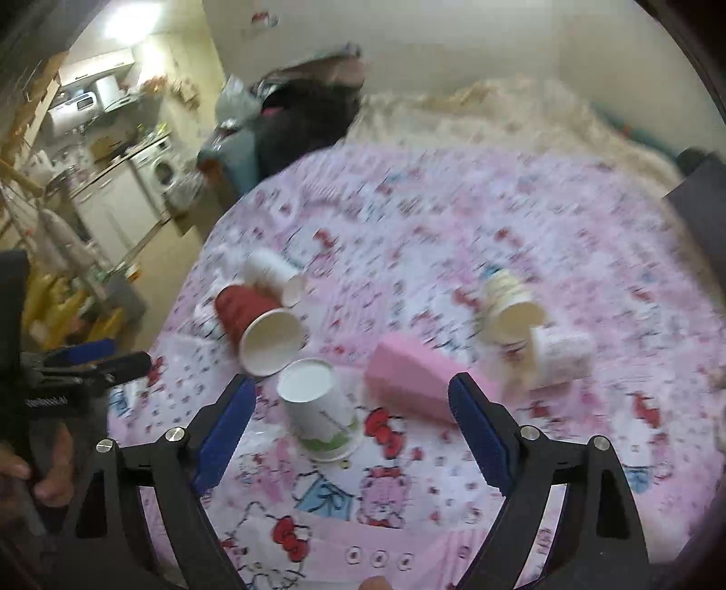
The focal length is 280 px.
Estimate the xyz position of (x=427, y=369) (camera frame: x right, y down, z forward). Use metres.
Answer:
(0.068, 0.061, 0.240)

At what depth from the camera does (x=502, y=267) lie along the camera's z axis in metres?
0.376

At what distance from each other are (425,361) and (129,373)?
0.237m

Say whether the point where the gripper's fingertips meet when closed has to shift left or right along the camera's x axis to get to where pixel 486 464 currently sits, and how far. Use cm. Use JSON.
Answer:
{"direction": "right", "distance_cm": 4.2}

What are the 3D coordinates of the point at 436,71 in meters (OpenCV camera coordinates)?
(0.462, -1.251, 1.076)

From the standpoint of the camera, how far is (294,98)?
95.2 centimetres

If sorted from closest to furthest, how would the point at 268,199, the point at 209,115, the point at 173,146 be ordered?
the point at 268,199 → the point at 173,146 → the point at 209,115

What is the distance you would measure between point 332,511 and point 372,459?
0.064 metres

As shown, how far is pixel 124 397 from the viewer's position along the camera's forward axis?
294mm

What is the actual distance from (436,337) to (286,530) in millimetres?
273

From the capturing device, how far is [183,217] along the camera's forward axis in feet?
3.164

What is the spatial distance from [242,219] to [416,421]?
0.520 m

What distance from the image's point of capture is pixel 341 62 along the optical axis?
2.804 feet

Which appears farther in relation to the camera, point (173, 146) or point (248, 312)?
point (173, 146)

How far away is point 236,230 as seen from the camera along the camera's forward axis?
0.549 m

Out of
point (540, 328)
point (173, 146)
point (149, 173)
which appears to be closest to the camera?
point (540, 328)

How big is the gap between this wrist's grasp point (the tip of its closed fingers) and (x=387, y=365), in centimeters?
12.9

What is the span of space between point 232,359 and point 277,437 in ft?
0.427

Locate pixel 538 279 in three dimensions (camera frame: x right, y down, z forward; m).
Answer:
(0.273, -0.032, 0.340)

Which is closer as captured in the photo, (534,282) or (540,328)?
(540,328)

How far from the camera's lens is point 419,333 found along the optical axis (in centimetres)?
33.6

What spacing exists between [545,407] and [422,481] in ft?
0.503

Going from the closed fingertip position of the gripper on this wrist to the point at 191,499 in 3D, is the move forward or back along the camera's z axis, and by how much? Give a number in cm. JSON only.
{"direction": "back", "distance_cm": 8.2}

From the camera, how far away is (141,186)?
1.929m

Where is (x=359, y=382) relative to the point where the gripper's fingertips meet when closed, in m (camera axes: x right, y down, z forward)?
(0.007, 0.054, 0.175)

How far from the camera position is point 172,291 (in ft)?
4.644

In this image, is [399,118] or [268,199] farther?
[399,118]
